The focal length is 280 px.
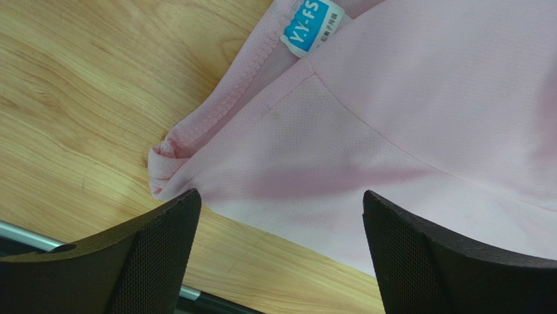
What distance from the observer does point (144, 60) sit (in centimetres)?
13.2

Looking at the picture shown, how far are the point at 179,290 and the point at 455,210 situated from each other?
0.582 feet

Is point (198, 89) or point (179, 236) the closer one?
point (179, 236)

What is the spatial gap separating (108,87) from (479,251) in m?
0.162

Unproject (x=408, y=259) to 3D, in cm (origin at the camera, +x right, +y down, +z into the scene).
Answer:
(4.2, 3.3, 9.4)

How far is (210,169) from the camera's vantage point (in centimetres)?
16.0

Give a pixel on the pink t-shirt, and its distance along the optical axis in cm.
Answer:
(425, 117), 15.4 cm

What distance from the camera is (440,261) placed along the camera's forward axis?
75mm

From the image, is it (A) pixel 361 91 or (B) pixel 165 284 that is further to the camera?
(A) pixel 361 91

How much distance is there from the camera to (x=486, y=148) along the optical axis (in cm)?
16.5

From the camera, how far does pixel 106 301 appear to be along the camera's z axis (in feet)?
0.227

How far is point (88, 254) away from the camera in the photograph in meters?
0.065

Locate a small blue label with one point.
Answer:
(313, 26)

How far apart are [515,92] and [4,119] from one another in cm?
26.7

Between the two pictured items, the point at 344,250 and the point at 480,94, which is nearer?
the point at 480,94

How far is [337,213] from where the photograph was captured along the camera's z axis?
0.611ft

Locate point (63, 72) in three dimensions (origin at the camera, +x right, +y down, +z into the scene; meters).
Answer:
(-0.104, -0.041, 0.133)

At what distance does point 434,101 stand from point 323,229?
0.103 metres

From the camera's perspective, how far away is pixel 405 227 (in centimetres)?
9.6
